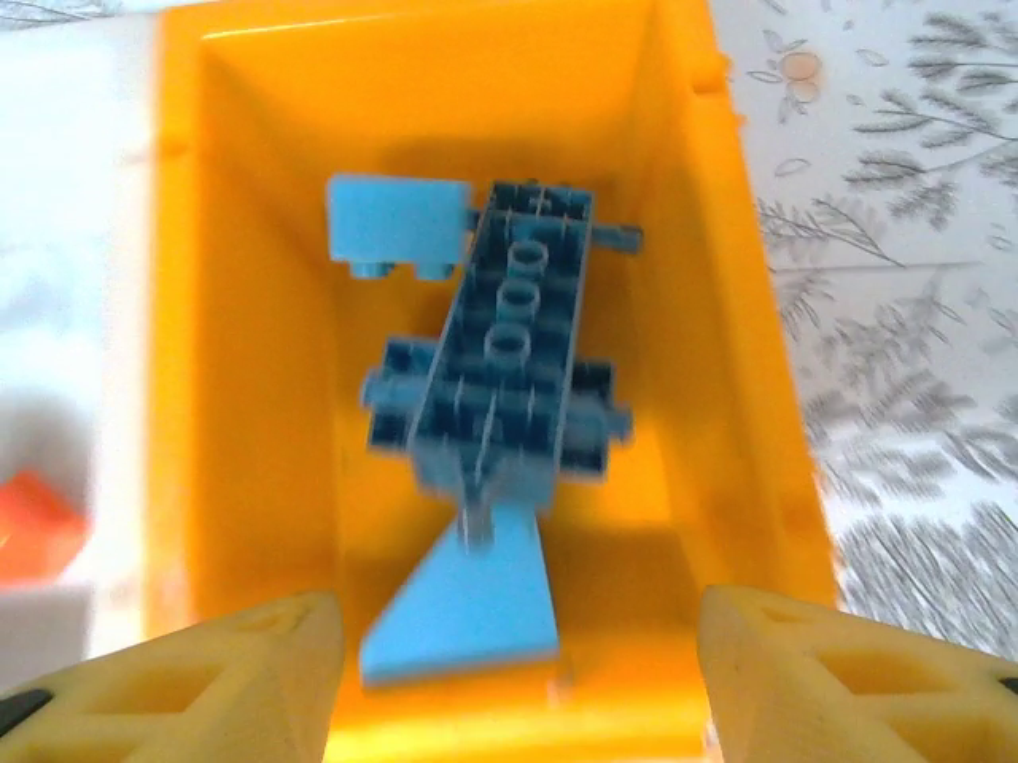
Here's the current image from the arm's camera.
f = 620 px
how big is the blue plastic lego brick located at 387,221 lengthwise -> 3.1cm
How far is the orange-yellow rectangular plastic bin located at 598,96 away from the blue plastic lego brick located at 387,221? -> 6.4cm
Teleop here, how wide is the blue plastic lego brick located at 387,221 so I can set the jaws? -> 1.9cm
